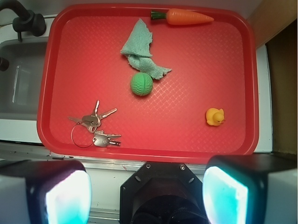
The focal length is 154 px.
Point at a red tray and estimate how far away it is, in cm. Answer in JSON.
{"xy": [195, 70], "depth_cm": 30.9}
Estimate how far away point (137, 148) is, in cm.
29.5
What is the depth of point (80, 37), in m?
0.32
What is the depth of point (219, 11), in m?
0.30
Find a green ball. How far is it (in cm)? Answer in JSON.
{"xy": [142, 84], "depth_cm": 28.3}
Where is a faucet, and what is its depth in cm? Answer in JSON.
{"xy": [23, 19], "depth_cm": 29.0}
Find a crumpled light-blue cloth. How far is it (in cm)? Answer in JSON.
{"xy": [140, 52], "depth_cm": 30.1}
